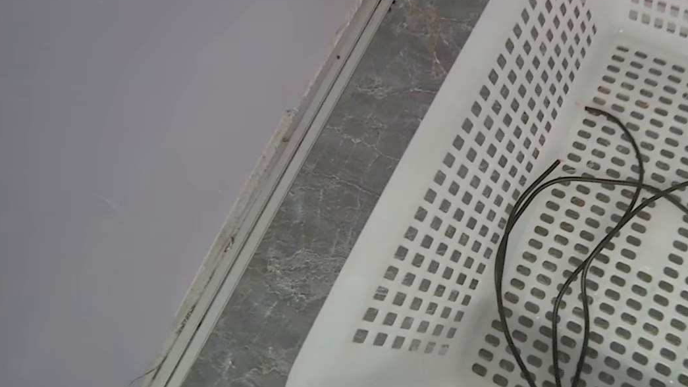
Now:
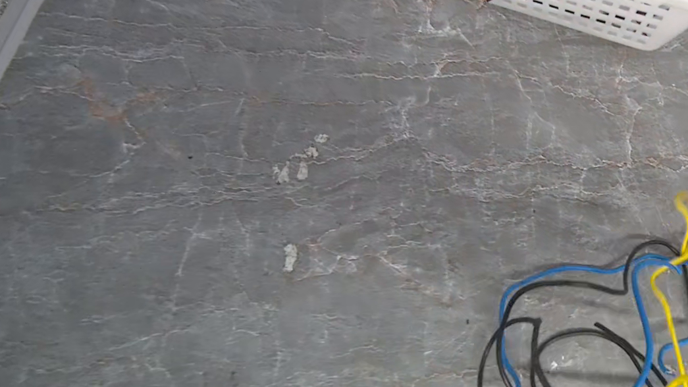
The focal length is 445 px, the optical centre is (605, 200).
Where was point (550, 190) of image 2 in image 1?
out of view
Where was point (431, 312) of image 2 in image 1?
out of view
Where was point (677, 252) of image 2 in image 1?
out of view
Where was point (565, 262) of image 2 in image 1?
out of view
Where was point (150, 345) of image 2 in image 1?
out of view
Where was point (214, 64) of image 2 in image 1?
out of view
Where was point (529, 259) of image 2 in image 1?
out of view
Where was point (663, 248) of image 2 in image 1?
out of view
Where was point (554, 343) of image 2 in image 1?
out of view
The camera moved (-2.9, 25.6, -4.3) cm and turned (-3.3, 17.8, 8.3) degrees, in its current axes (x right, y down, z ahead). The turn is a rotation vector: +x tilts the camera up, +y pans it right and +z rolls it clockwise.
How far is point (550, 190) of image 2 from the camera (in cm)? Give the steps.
Match in image 1: out of view, so can't triangulate
Estimated depth ≈ 29.3 cm
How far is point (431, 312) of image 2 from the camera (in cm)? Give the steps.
Match in image 1: out of view, so can't triangulate
Estimated depth ≈ 26.1 cm
